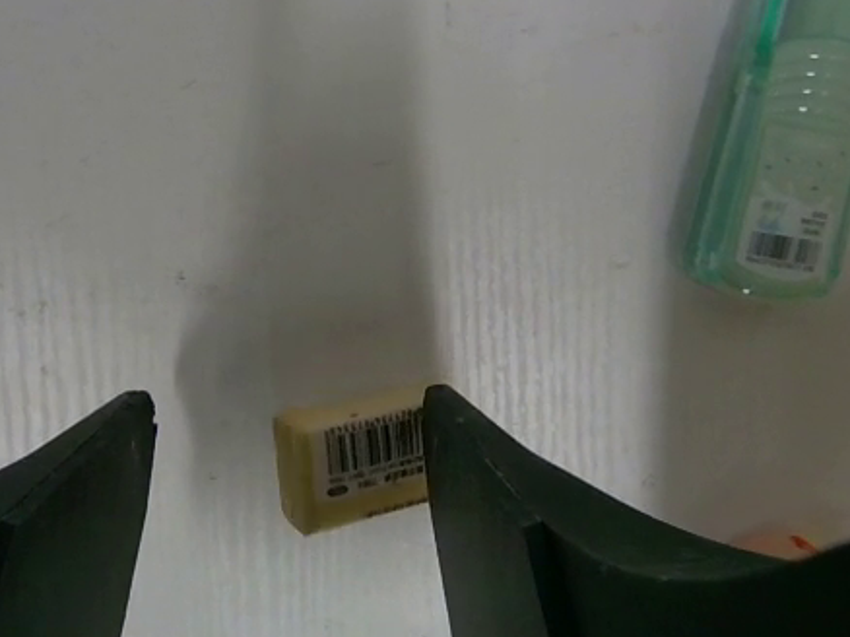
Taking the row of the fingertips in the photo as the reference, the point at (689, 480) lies below it.
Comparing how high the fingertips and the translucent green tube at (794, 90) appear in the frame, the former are lower.
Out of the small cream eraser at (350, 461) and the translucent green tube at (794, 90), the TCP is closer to the small cream eraser.
